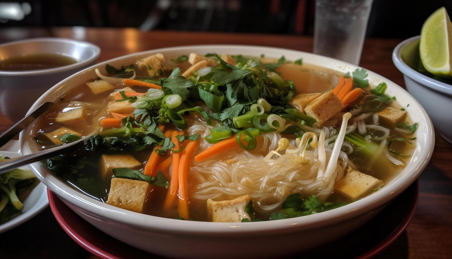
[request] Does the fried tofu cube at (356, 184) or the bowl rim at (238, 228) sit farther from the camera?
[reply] fried tofu cube
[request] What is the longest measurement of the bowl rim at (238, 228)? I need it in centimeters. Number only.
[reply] 20
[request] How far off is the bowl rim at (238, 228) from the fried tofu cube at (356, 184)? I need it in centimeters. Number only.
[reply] 9
